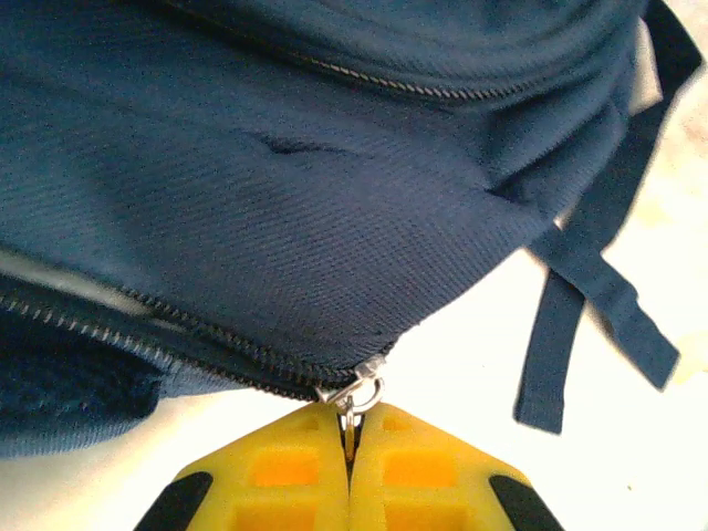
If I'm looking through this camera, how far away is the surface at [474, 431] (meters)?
0.183 m
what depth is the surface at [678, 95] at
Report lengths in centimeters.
24.8 cm
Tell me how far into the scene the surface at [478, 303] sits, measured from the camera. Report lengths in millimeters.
189 mm
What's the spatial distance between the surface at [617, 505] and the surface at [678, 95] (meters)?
0.226 m
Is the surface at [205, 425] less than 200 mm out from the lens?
yes
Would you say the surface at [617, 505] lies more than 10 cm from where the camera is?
yes
